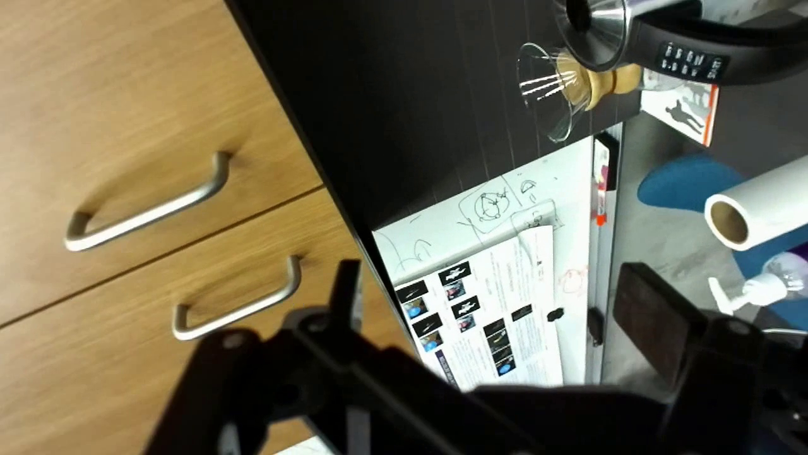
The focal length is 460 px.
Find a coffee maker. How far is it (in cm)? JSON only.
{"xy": [680, 36], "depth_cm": 34.8}
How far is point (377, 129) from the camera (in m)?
0.698
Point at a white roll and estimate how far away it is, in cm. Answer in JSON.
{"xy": [759, 210], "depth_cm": 39.2}
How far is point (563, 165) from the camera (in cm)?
109.5
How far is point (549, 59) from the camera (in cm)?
66.2
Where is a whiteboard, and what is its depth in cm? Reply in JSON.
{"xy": [540, 194], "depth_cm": 113.8}
